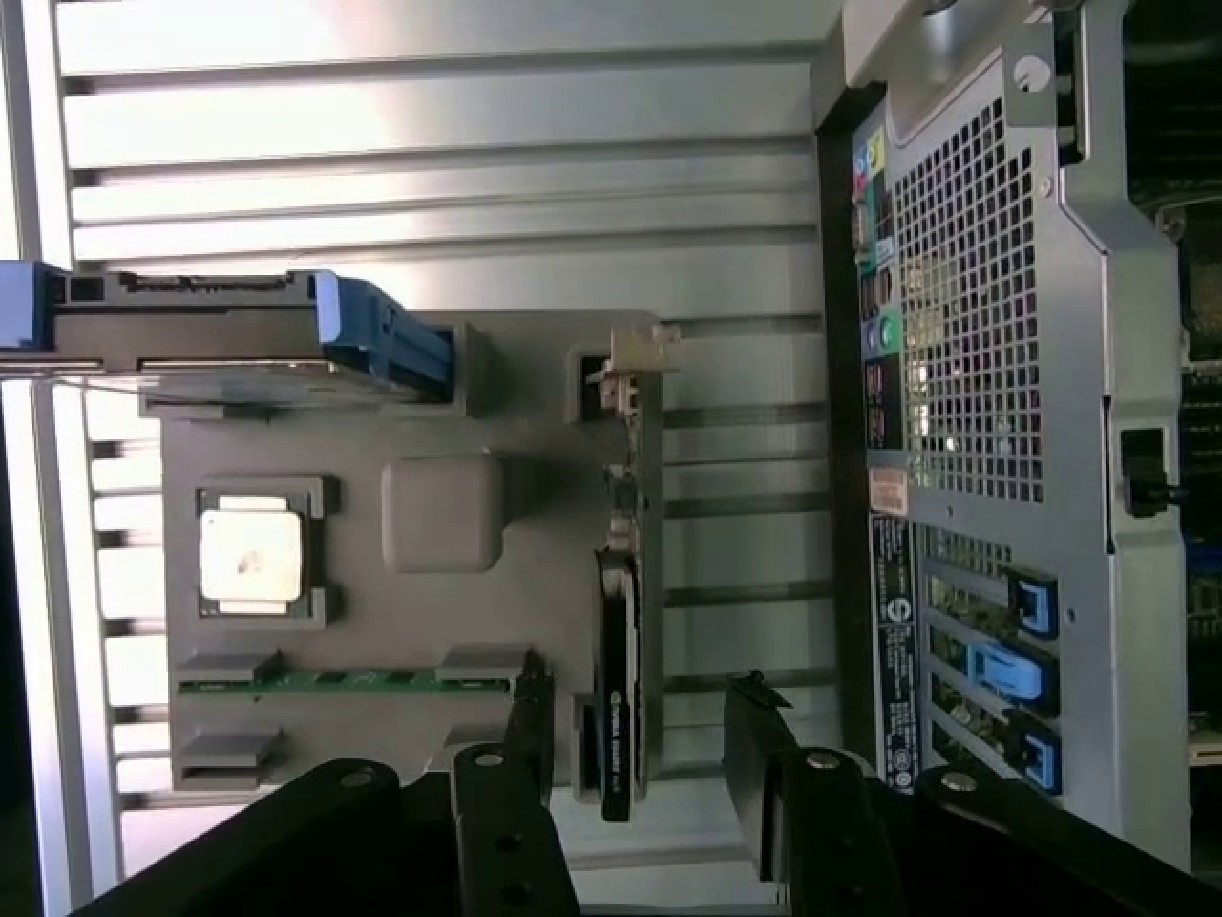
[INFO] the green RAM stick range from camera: 31.2 cm
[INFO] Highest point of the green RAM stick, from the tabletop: 3.4 cm
